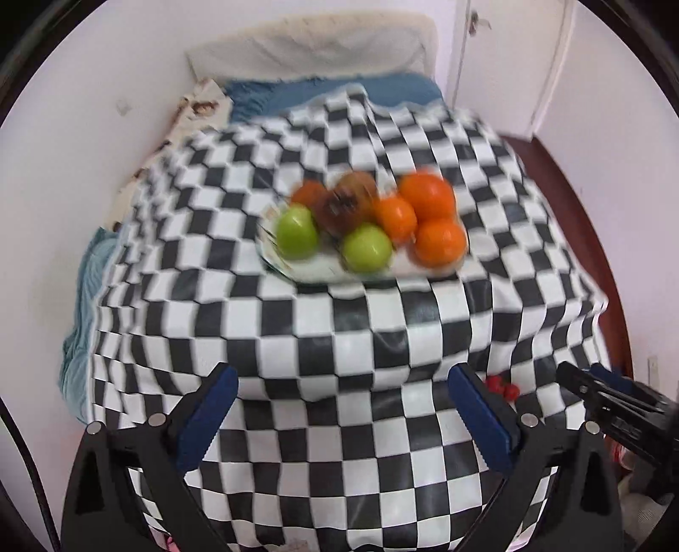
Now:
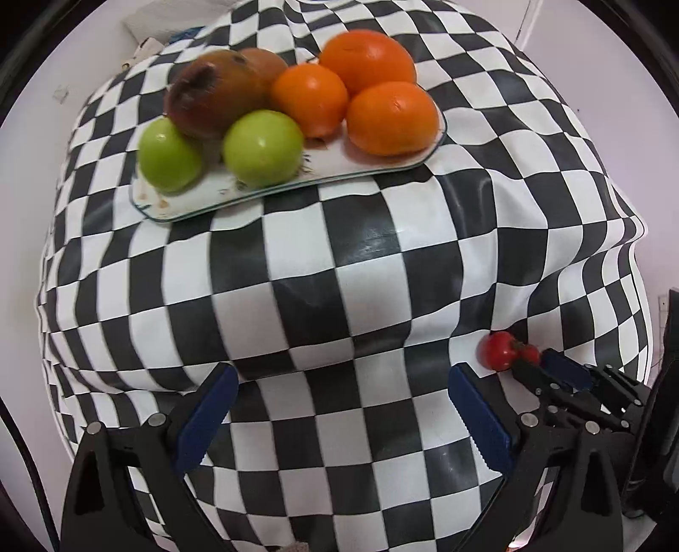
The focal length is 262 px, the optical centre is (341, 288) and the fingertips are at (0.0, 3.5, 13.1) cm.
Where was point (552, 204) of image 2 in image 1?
[527, 297]
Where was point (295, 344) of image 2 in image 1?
[378, 370]
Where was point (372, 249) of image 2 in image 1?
[426, 320]
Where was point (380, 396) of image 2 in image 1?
[415, 411]
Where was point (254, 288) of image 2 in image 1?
[361, 335]
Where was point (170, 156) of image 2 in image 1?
[305, 238]
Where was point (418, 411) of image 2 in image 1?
[438, 420]
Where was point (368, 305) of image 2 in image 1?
[421, 352]
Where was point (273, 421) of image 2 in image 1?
[340, 426]
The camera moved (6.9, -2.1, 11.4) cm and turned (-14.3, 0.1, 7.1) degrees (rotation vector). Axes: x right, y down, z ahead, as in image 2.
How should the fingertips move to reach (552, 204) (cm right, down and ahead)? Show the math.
Match in image 1: (527, 297)
Lens distortion: significant, but it mostly cancels in the depth
Without the rotation = (527, 297) rotated by (14.3, -0.1, -7.1) degrees = (528, 207)
Parallax in x = 528 - 552 = -24 px
Pixels from centre = 528 - 341 = 187 px
Depth = (focal length * move right - pixels from centre * move ahead) / parallax = (262 * 6.9 - 187 * 11.4) / (-24) = (1807.8 - 2131.8) / (-24) = -324 / (-24) = 13.5 cm
Right of the camera ~ 15.1 cm
Down from the camera ~ -6.0 cm
Offset = (right, down, depth) - fingertips = (15.1, -6.0, 13.5) - (0.0, 3.5, 13.1) = (15.1, -9.5, 0.4) cm
Would the fingertips close on that exact spot? no
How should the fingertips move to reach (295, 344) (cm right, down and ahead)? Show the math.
Match in image 1: (378, 370)
Lens distortion: small
Without the rotation = (378, 370) rotated by (14.3, -0.1, -7.1) degrees = (381, 297)
Parallax in x = 381 - 295 = 86 px
Pixels from centre = 381 - 341 = 40 px
Depth = (focal length * move right - pixels from centre * move ahead) / parallax = (262 * 6.9 - 40 * 11.4) / 86 = (1807.8 - 456) / 86 = 1351.8 / 86 = 15.7 cm
Right of the camera ~ -2.8 cm
Down from the camera ~ 3.5 cm
Offset = (right, down, depth) - fingertips = (-2.8, 3.5, 15.7) - (0.0, 3.5, 13.1) = (-2.8, 0.0, 2.6) cm
Would the fingertips close on that exact spot? no
